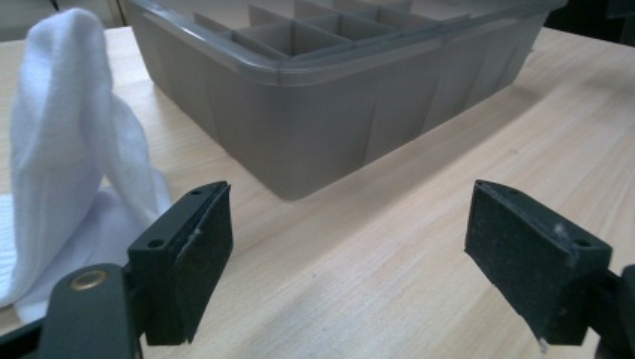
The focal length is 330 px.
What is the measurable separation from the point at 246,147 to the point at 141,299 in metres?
0.124

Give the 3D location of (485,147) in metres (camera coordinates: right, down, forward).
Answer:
(0.121, -0.023, 0.234)

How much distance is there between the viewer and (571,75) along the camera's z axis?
0.350 meters

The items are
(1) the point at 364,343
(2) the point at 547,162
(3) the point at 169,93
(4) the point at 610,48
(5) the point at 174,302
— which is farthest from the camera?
(4) the point at 610,48

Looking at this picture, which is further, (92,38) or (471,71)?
(471,71)

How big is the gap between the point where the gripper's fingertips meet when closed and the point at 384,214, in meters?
0.071

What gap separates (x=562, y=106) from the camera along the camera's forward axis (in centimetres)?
29.0

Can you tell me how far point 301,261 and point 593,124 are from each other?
0.907 feet

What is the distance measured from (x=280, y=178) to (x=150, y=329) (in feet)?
0.360

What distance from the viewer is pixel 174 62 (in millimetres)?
207

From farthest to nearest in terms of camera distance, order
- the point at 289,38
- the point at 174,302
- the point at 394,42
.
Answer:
the point at 289,38 → the point at 394,42 → the point at 174,302

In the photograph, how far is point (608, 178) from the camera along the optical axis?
0.213 m

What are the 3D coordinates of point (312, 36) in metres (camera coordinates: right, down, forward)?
(-0.005, -0.120, 0.272)

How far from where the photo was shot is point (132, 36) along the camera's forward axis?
1.183 feet

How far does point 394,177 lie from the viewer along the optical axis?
0.666 feet

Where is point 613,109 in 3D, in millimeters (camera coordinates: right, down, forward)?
(266, -63, 290)

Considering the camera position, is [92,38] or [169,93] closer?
[92,38]

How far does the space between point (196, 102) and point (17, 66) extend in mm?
214

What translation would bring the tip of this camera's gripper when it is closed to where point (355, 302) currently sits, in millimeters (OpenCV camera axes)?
(7, 45, 25)

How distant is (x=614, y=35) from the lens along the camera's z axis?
1.691 ft

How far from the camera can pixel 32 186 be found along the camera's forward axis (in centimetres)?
10.1

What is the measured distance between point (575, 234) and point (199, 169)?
0.598 feet

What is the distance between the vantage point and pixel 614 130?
0.263 metres

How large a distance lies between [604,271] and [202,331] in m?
0.126

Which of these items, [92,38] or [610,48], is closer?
[92,38]

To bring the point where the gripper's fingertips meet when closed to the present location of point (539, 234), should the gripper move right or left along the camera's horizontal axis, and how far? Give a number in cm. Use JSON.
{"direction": "right", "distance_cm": 3.7}

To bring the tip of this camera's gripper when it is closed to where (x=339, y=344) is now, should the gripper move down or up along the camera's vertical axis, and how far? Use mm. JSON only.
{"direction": "down", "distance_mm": 57}
